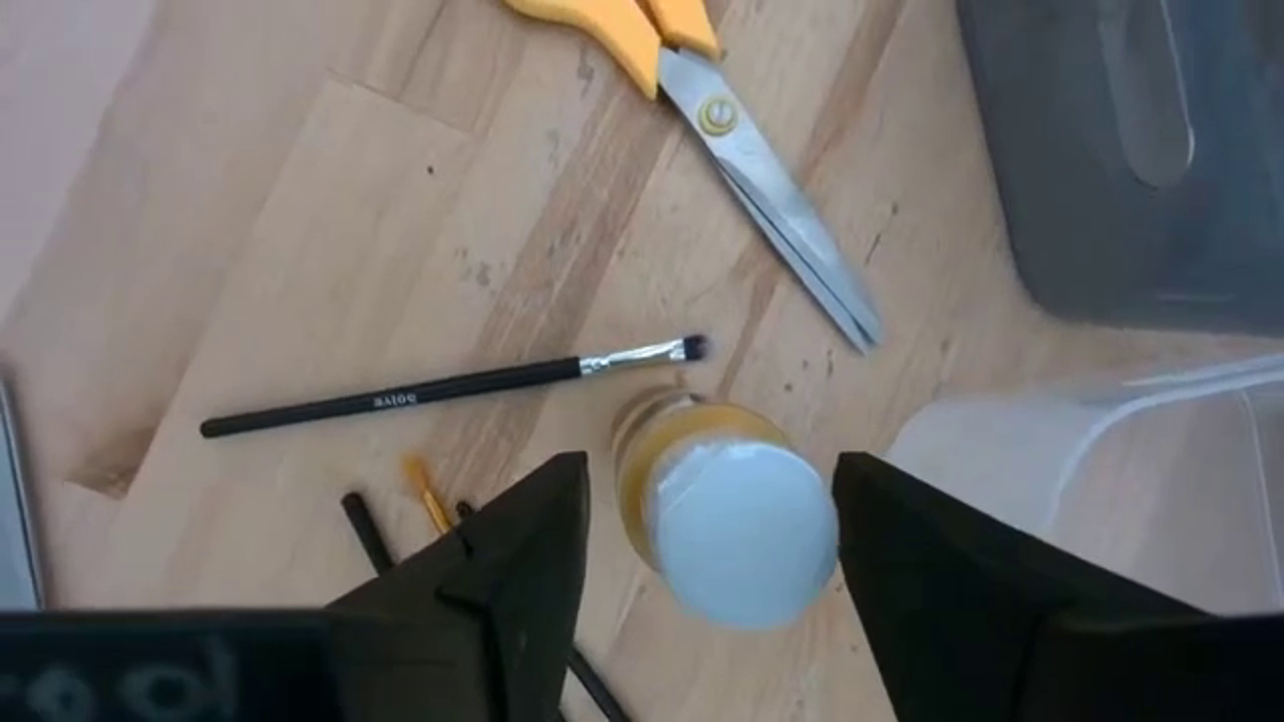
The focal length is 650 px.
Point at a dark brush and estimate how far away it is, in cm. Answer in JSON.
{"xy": [434, 398], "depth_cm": 17.9}
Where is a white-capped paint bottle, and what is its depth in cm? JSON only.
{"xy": [727, 516], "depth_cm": 8.8}
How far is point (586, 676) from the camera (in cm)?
18.4
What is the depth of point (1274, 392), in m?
0.202
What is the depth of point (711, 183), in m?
0.188
